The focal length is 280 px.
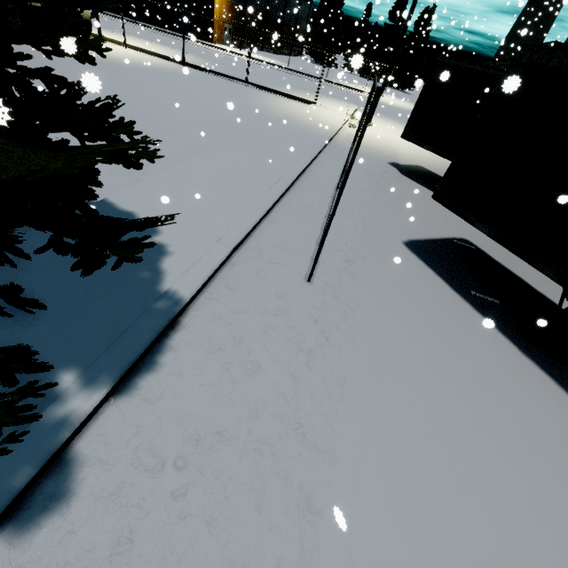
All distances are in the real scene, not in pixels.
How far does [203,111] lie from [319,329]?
12.6 metres

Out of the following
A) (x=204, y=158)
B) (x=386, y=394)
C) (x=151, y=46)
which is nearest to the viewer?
(x=386, y=394)

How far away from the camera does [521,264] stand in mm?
8266

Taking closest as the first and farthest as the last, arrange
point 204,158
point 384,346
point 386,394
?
point 386,394 → point 384,346 → point 204,158

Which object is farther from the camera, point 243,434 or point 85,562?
point 243,434

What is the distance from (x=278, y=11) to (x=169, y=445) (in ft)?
254

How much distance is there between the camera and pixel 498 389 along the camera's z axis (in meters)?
4.54

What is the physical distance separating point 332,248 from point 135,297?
13.5ft

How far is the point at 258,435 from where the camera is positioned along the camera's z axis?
10.3ft

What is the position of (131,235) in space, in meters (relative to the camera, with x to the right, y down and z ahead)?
(-2.66, -0.85, 4.97)

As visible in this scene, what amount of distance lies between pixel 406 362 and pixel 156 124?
10950 millimetres

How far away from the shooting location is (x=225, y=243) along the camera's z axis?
5.36 meters

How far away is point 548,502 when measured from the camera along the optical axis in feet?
11.1

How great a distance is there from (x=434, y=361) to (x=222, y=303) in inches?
141

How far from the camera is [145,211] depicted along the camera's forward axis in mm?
5621

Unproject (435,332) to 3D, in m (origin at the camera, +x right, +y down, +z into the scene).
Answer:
(2.78, 0.89, 5.21)

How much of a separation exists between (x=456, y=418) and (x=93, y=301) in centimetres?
522

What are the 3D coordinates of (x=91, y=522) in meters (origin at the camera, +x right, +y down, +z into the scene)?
(-1.59, 1.97, 2.35)

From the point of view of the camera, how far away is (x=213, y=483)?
272cm

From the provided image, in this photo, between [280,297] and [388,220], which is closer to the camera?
[280,297]

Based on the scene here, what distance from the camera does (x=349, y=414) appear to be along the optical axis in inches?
144

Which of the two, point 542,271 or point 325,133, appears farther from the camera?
point 325,133

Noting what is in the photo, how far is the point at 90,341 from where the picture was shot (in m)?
3.37
